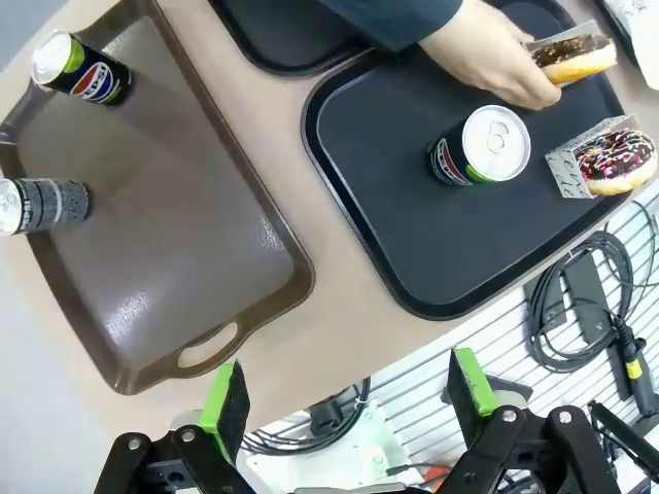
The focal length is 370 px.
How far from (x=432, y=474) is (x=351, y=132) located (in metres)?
0.539

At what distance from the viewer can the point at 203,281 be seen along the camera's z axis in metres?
0.366

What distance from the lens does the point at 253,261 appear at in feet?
1.184

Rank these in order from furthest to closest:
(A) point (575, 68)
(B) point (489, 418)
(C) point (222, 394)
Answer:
(A) point (575, 68) → (C) point (222, 394) → (B) point (489, 418)

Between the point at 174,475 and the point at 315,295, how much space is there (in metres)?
0.278

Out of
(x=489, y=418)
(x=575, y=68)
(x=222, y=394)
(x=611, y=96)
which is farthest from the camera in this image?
(x=611, y=96)

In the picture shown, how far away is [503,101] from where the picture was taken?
1.080ft

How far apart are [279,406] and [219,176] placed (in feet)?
0.835

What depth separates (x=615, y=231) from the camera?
0.492 m

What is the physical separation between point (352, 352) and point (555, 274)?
340 millimetres

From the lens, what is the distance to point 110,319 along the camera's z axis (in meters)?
0.379

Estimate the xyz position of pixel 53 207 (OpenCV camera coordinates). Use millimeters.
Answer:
(-265, -43, 287)

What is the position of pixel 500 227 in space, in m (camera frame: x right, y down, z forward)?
(0.173, -0.024, 0.349)

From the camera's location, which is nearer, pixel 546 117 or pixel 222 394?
pixel 222 394

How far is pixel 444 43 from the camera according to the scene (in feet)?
0.814

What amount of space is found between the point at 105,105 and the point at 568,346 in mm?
732

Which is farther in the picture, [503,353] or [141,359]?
[503,353]

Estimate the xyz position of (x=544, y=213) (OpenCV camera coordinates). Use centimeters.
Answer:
(22.4, -4.0, 34.5)

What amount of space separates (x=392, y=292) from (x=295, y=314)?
0.327ft

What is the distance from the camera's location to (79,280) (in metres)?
0.374

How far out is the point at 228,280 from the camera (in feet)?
1.196

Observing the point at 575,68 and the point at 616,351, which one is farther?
the point at 616,351

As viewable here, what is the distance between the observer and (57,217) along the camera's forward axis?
300mm
